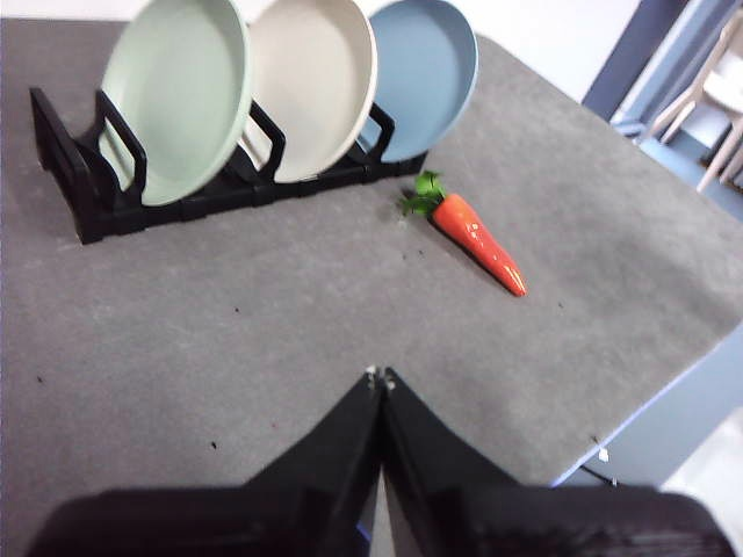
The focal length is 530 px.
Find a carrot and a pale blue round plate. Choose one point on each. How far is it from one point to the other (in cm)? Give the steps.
Carrot: pixel (447, 209), depth ≈ 59.0 cm
Pale blue round plate: pixel (426, 43), depth ≈ 63.3 cm
Offset in the image plane ≈ 20.5 cm
Depth offset = 63.3 - 59.0 = 4.3 cm
Straight-line distance = √(offset in the image plane² + depth offset²) = √(20.5² + 4.3²) = 20.9 cm
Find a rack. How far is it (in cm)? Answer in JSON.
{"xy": [105, 209], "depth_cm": 45.0}
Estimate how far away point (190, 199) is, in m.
0.489
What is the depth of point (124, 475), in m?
0.331
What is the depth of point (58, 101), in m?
0.563
